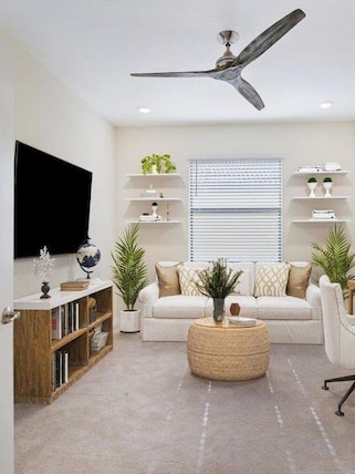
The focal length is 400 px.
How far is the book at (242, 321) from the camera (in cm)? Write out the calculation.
Endpoints: (228, 319), (257, 323)
Real size ≈ 25.8 cm
Size in the image = sqrt((257 - 228)^2 + (323 - 319)^2) = 29 px
Distance = focal length * real size / size in the image = 400 * 25.8 / 29 = 355.9 cm
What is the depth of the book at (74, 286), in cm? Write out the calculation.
Endpoints: (60, 286), (89, 285)
Real size ≈ 26.4 cm
Size in the image = sqrt((89 - 60)^2 + (286 - 285)^2) = 29 px
Distance = focal length * real size / size in the image = 400 * 26.4 / 29 = 364.1 cm
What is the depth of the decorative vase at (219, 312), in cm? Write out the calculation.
Endpoints: (218, 297), (218, 323)
Real size ≈ 22.9 cm
Size in the image = 323 - 297 = 26 px
Distance = focal length * real size / size in the image = 400 * 22.9 / 26 = 352.3 cm
